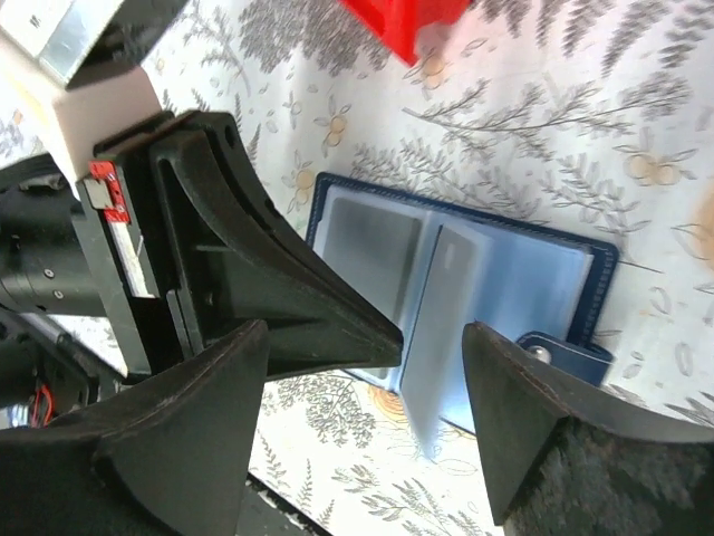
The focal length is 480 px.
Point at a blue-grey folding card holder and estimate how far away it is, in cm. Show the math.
Pixel: (452, 265)
Opposite edges: (422, 437), (478, 211)
Span in the image = √((478 - 422)² + (437 - 211)²) = 233 px
Actual span ≈ 11.7 cm
Depth = focal length × actual span / span in the image = 480 × 11.7 / 233 = 24.1 cm
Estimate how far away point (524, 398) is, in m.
0.093
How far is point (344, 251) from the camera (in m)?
0.259
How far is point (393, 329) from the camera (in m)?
0.202
